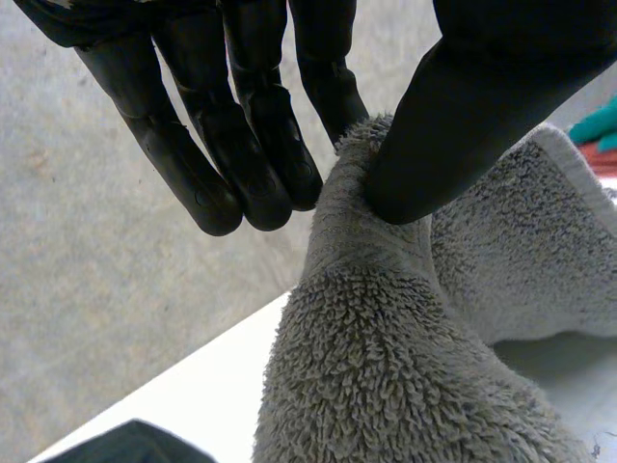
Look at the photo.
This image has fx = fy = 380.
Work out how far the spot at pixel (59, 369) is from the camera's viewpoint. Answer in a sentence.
The estimated depth of the spot at pixel (59, 369) from the camera is 636mm.
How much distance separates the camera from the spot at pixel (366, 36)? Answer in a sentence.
The z-distance from the camera to the spot at pixel (366, 36) is 762mm.
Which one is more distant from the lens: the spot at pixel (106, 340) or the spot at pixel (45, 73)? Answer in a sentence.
Out of the spot at pixel (106, 340) and the spot at pixel (45, 73), the one further from the camera is the spot at pixel (106, 340).
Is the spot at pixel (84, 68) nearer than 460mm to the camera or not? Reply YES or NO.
NO
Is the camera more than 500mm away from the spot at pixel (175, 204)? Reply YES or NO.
YES
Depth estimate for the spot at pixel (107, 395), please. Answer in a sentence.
Along the camera's viewing axis, the spot at pixel (107, 395) is 679mm out.
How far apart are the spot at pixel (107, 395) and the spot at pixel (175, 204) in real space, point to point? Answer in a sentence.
The distance from the spot at pixel (107, 395) to the spot at pixel (175, 204) is 367mm.
